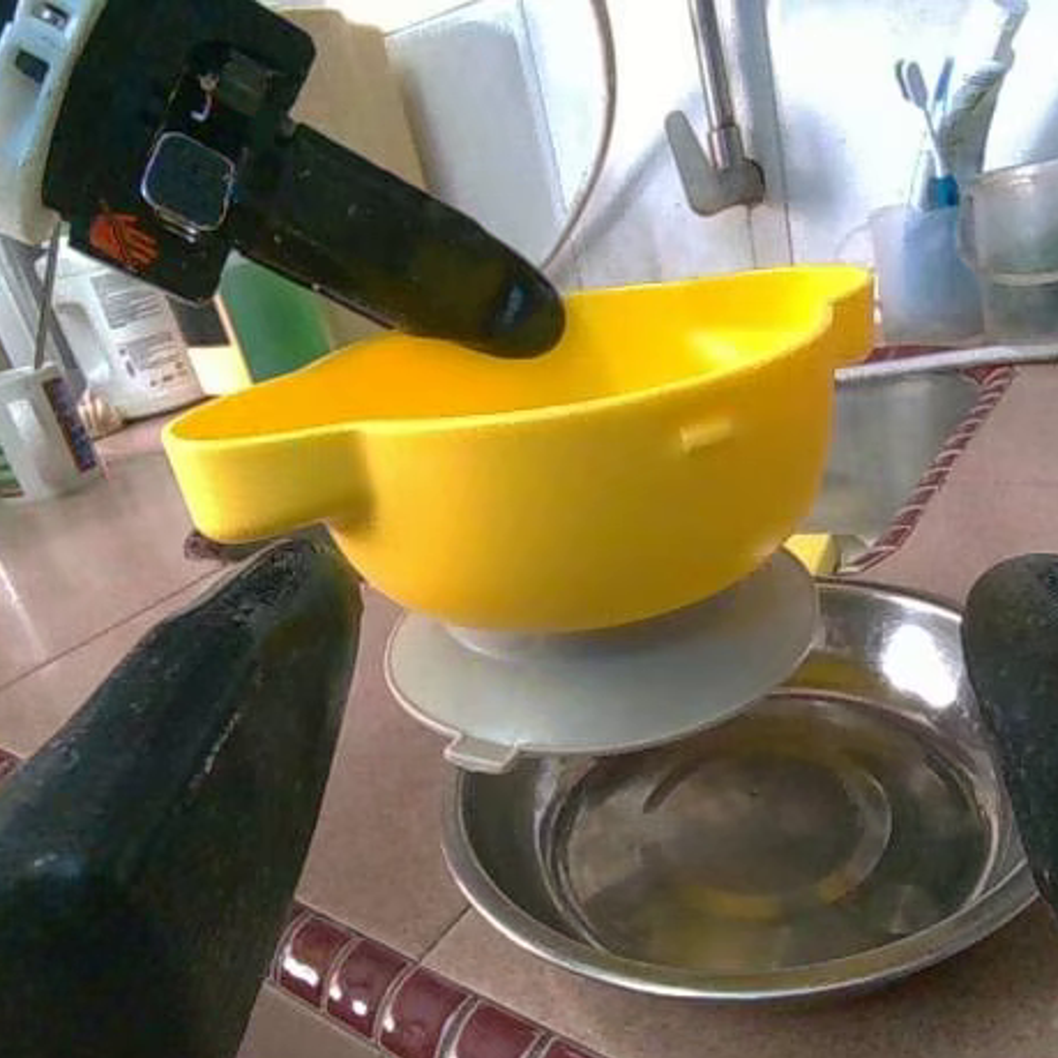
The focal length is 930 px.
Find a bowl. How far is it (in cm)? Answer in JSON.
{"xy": [591, 485], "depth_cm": 14.0}
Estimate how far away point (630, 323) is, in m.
0.228
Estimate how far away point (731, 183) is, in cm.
60.0
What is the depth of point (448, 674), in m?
0.183
